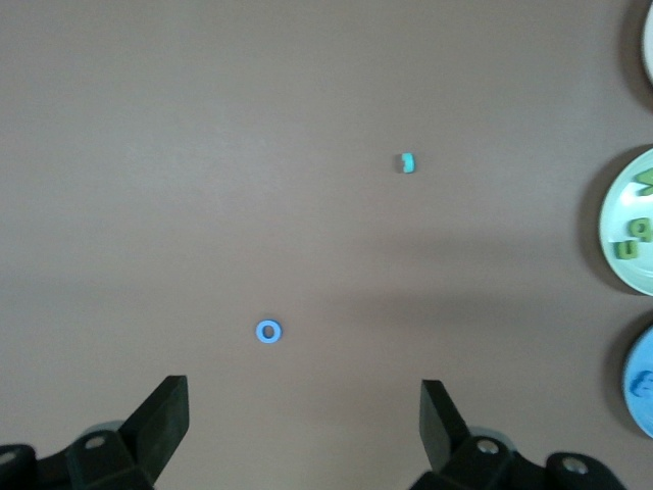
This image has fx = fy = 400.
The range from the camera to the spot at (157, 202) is 0.521 m.
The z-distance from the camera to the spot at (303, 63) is 0.495 m.
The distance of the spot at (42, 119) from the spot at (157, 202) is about 0.181 m.
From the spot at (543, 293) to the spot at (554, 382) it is 0.128 m.
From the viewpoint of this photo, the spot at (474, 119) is 0.499 m away.
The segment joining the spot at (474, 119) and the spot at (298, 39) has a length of 0.244 m.
